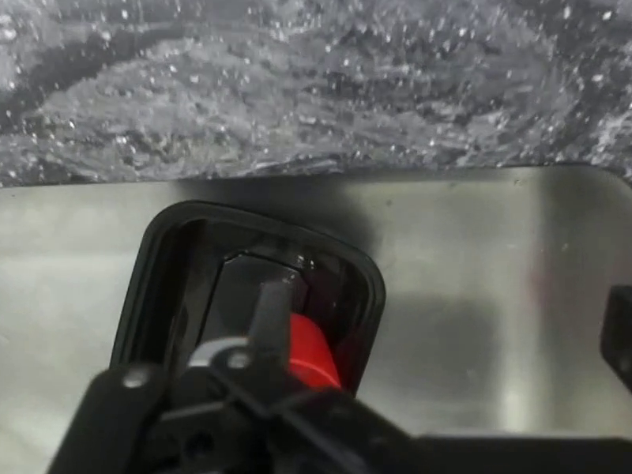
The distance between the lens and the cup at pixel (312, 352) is 35.9 cm.
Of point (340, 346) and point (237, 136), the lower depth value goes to point (237, 136).
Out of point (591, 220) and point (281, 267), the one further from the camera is point (281, 267).
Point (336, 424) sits 8.9 cm from the camera.
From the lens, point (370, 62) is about 22.7 cm away.
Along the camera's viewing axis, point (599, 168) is 23.7 cm out.
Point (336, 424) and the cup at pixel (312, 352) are 27.3 cm apart.
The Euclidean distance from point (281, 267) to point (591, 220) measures 19.9 cm.
